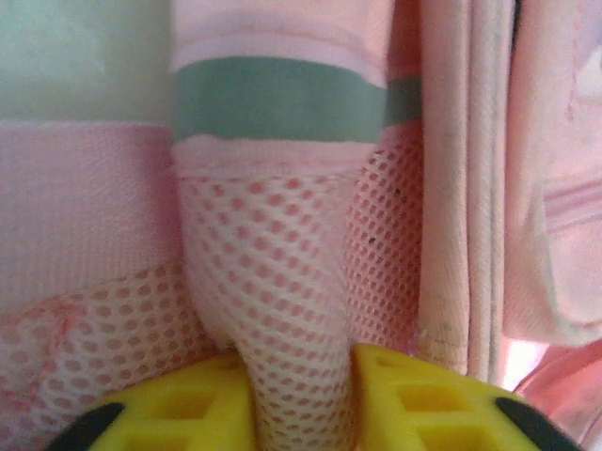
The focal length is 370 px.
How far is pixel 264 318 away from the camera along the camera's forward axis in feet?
0.197

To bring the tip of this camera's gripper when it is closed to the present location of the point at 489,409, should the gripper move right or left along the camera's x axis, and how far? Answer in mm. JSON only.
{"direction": "right", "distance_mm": 29}

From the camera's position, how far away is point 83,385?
0.062m

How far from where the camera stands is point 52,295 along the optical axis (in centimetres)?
5.9

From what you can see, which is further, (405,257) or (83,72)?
(405,257)

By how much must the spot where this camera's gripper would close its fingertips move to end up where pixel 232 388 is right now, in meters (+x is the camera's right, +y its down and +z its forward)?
(-0.014, -0.005, -0.025)

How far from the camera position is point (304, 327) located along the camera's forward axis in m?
0.061

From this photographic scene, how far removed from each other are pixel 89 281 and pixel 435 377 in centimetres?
6.5

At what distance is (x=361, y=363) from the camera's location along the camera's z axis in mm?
78

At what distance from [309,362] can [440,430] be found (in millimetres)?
23

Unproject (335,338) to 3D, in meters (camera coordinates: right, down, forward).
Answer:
(0.006, 0.020, 0.066)

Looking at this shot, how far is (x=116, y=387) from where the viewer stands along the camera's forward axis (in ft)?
0.216

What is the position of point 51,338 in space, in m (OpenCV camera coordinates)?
(-0.041, 0.019, 0.060)

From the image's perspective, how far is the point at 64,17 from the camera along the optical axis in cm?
6.5

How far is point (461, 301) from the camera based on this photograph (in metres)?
0.085

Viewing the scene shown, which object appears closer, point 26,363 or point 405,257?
point 26,363

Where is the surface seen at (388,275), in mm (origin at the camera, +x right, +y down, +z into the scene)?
(22, 13, 91)

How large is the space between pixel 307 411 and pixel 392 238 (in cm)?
4.4

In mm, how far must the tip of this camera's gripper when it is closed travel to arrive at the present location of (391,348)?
23

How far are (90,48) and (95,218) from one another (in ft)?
0.107

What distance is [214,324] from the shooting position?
65mm

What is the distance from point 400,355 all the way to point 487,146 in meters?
0.048

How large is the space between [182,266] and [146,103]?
3.3 cm

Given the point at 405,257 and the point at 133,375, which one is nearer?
the point at 133,375
